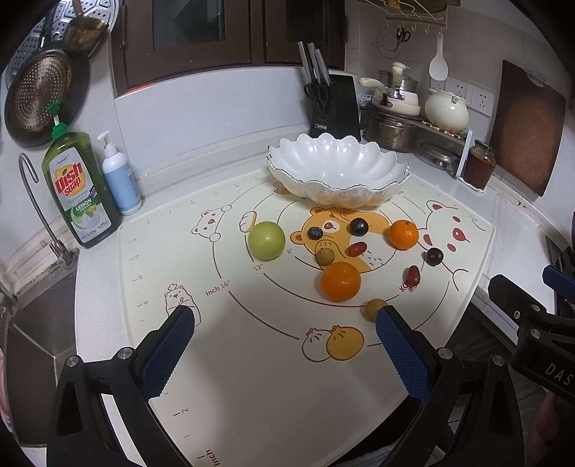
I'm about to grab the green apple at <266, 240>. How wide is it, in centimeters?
4.9 cm.
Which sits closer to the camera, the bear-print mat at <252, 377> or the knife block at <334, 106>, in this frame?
The bear-print mat.
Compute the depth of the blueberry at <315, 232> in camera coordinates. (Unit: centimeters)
31.4 cm.
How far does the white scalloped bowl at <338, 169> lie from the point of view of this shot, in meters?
0.481 m.
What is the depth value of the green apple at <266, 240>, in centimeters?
26.8 cm.
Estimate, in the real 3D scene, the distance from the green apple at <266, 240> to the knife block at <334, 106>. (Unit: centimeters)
45.5 cm.
